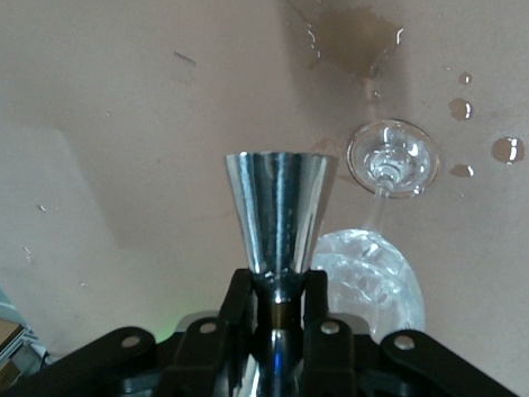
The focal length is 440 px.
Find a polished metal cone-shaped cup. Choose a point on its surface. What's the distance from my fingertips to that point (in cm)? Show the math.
Where the fingertips would meet: at (279, 312), depth ~ 16.4 cm
Polished metal cone-shaped cup: at (282, 188), depth ~ 13.5 cm
Forward = object depth - fingertip depth = 13.5 - 16.4 = -2.9 cm
Right of the fingertips ~ 0.3 cm
Down from the fingertips ~ -5.0 cm
Straight-line distance = sqrt(forward**2 + right**2 + down**2) = sqrt((-2.9)**2 + 0.3**2 + (-5.0)**2) = 5.8 cm
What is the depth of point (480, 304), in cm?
37.9
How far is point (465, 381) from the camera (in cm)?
9.6
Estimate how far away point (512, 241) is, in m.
0.33
